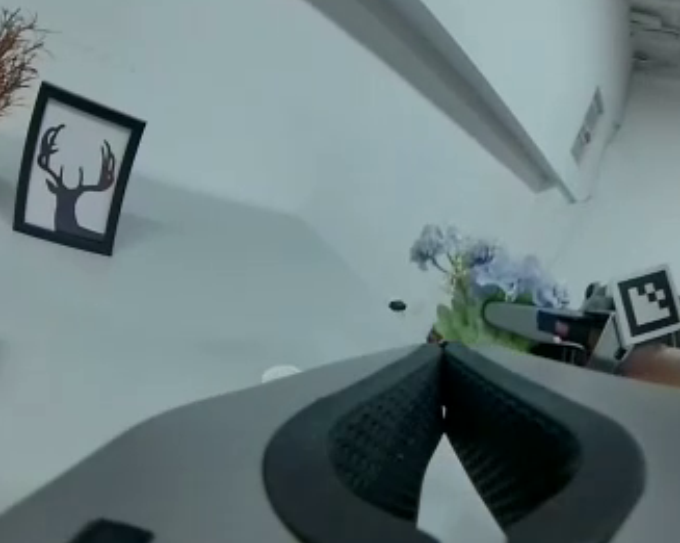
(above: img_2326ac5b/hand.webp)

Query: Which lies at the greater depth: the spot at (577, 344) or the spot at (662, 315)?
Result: spot at (577, 344)
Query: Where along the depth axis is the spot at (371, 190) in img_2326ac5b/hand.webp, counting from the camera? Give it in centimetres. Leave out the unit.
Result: 110.0
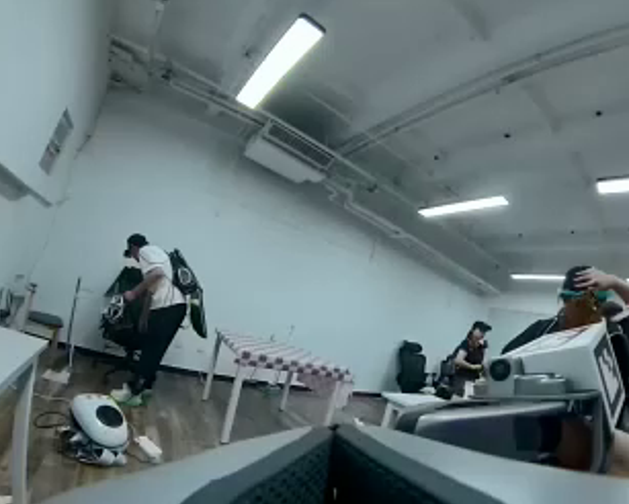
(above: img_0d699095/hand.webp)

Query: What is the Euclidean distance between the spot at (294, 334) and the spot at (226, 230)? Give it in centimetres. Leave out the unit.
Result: 160.5
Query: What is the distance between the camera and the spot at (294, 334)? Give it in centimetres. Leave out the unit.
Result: 399.6
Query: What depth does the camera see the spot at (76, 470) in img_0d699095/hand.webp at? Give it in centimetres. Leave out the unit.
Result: 113.2
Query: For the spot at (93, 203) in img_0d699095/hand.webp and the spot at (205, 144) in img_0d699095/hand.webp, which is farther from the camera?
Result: spot at (205, 144) in img_0d699095/hand.webp
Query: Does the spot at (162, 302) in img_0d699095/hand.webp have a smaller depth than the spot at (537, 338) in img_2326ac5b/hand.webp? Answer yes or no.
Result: No.
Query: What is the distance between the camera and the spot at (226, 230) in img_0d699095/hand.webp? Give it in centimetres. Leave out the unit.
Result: 369.0
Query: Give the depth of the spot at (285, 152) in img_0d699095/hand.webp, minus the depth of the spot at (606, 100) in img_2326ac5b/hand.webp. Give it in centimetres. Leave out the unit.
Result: 187.3
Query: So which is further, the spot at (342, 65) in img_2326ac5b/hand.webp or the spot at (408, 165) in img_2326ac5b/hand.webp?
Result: spot at (408, 165) in img_2326ac5b/hand.webp
